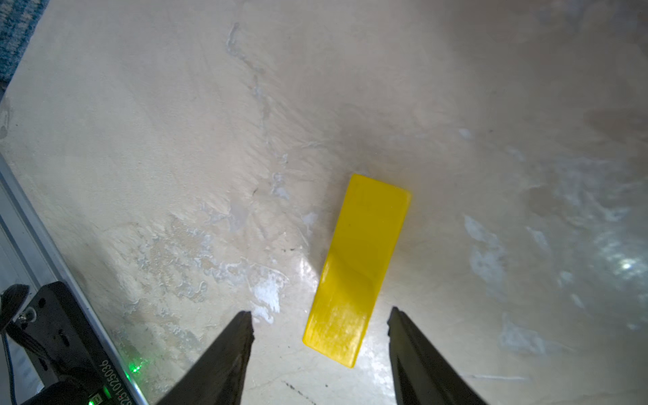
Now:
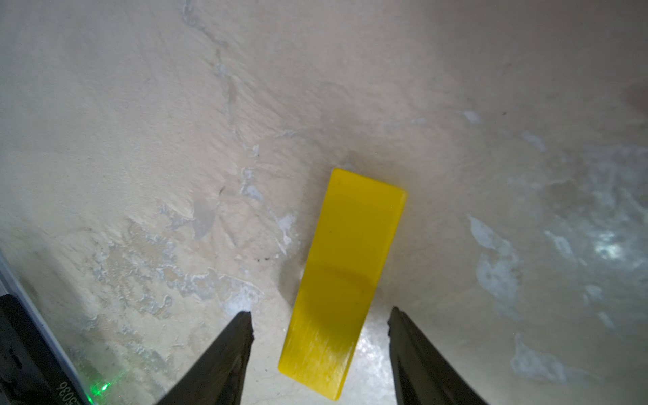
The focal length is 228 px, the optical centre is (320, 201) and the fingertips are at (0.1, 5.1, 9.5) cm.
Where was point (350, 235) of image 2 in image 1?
[365, 229]
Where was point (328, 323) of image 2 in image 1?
[345, 303]
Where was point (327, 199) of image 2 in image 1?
[346, 200]
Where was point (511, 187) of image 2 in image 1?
[497, 190]
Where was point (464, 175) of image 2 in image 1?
[459, 180]
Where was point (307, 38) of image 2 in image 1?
[330, 68]
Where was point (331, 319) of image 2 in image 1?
[348, 298]
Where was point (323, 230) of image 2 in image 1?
[342, 225]
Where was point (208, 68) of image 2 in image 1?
[246, 90]
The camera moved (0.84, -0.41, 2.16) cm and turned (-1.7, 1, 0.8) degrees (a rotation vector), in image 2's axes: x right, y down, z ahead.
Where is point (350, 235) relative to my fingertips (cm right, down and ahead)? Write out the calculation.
Same point in image 1: (365, 229)
Lens distortion: small, but non-square pixels can throw off triangulation
Depth ≈ 9.0 cm
Right of the camera = (x − centre x) × depth / focal length = (350 − 320) × 9.0 / 228 = 1.2 cm
Down from the camera = (y − centre y) × depth / focal length = (235 − 201) × 9.0 / 228 = 1.3 cm
From the fingertips = (right, down, depth) − fingertips = (1.2, 1.3, 9.0) − (0.1, 5.1, 9.5) = (1.1, -3.8, -0.5) cm
Between the fingers? no
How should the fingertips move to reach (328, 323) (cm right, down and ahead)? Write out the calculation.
Same point in image 1: (345, 303)
Lens distortion: small
Without the rotation = (345, 303) rotated by (1.7, -1, -0.8) degrees = (342, 294)
Shift in y = 294 − 323 = -29 px
Pixels from centre = 294 − 201 = 93 px
Depth = (focal length × move down − pixels from centre × move ahead) / shift = (228 × (-0.41) − 93 × 2.16) / (-29) = (-93.48 − 200.88) / (-29) = -294.36 / (-29) = 10.2 cm
Right of the camera ≈ 0.4 cm
Down from the camera ≈ 5.2 cm
From the fingertips = (right, down, depth) − fingertips = (0.4, 5.2, 10.2) − (0.1, 5.1, 9.5) = (0.3, 0.1, 0.7) cm
Between the fingers? maybe
